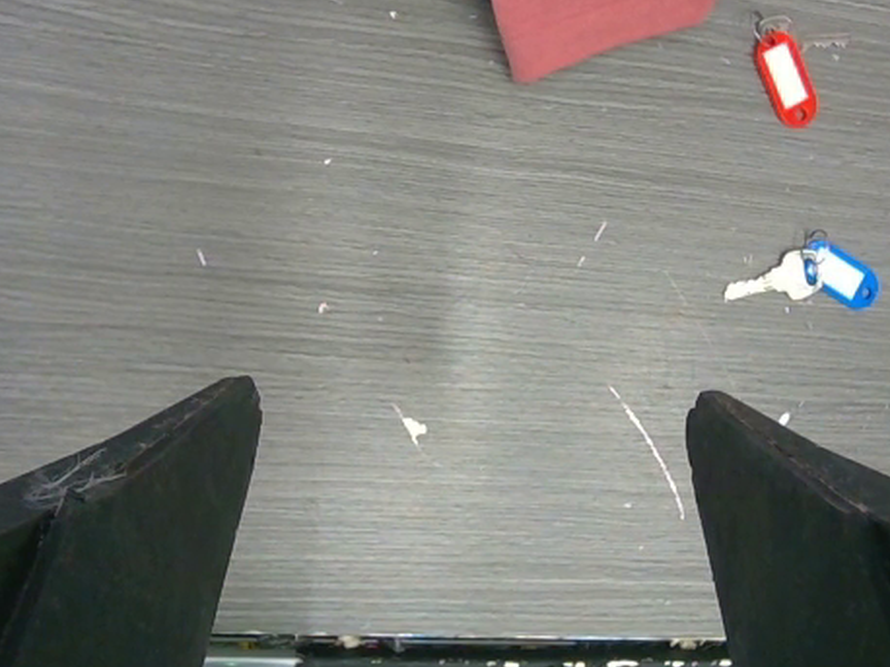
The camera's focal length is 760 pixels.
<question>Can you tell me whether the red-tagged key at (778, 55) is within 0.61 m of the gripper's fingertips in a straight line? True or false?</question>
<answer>true</answer>
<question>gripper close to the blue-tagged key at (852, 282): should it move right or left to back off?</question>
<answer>left</answer>
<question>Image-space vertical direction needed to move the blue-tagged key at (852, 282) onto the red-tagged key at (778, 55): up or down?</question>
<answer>up</answer>
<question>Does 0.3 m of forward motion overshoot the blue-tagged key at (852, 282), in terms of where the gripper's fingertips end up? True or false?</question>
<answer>true</answer>
